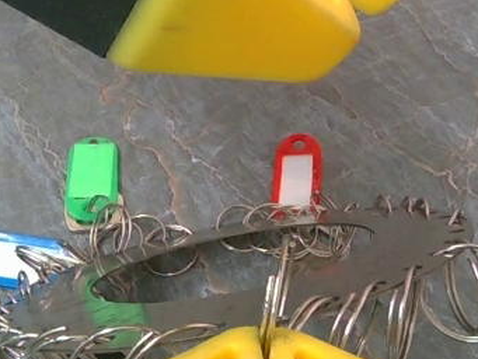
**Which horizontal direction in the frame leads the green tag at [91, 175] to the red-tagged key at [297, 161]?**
right

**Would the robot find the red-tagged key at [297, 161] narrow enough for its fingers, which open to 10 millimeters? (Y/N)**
N

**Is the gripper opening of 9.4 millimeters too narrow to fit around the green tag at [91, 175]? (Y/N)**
Y

